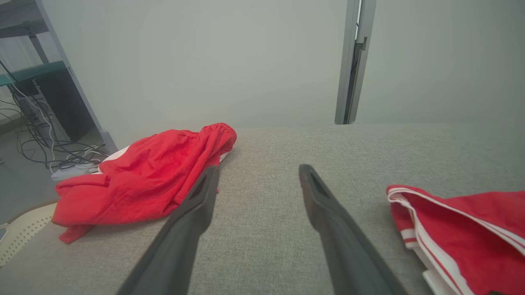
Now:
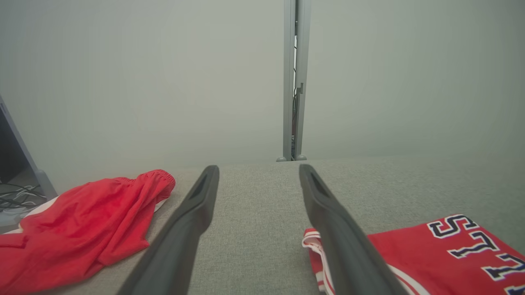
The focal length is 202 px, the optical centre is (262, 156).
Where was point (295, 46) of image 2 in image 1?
out of view
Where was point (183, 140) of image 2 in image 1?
[232, 103]
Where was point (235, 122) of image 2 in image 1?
[285, 84]
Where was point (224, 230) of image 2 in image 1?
[290, 183]
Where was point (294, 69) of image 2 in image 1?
[357, 23]
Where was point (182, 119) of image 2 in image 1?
[231, 81]
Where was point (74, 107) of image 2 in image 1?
[132, 70]
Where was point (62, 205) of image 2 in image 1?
[136, 152]
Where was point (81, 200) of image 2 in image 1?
[153, 147]
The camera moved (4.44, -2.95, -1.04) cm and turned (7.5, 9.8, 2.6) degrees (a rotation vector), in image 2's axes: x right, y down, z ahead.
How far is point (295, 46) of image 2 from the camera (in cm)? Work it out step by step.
Match in image 1: out of view, so can't triangulate
Depth by eye ≈ 59.7 cm
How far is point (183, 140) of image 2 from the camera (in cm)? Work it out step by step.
Match in image 1: (232, 103)
Lens distortion: small
Corrected for the turn = (232, 103) rotated by (-7.5, -9.8, -2.6) degrees = (195, 131)
Disparity in x = 195 − 183 = 12 px
Pixels from centre = 195 − 262 = -67 px
Depth = (focal length × move right − pixels from centre × move ahead) ÷ disparity = (202 × 4.44 − (-67) × (-1.04)) ÷ 12 = (896.88 − 69.68) ÷ 12 = 827.2 ÷ 12 = 68.9 cm
